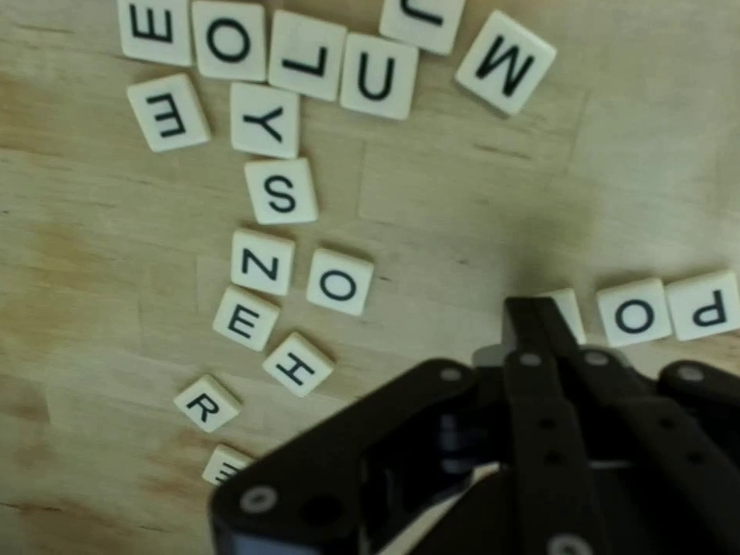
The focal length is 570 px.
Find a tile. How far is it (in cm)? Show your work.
Position in the image: (507, 60)
Edges: (473, 43), (537, 84)
Size in the image = sqrt((537 - 473)**2 + (84 - 43)**2) = 76 px
Actual size ~ 1.9 cm
Distance from the camera = focal length * actual size / size in the image = 570 * 1.9 / 76 = 14.2 cm
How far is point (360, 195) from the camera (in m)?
0.166
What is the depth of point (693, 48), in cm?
13.7
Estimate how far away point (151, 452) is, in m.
0.229
